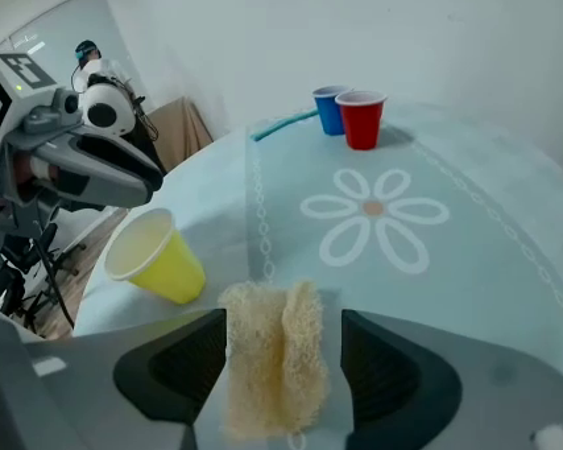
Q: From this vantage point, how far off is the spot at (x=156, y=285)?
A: Close to 15.0 centimetres.
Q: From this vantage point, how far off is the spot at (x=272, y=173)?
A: Close to 30.3 centimetres.
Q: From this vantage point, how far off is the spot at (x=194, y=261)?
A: Close to 18.7 centimetres.
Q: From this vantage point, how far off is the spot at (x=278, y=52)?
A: Close to 69.3 centimetres.
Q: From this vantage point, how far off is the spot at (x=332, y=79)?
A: Close to 62.9 centimetres.
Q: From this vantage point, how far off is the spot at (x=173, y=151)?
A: Close to 195.5 centimetres.
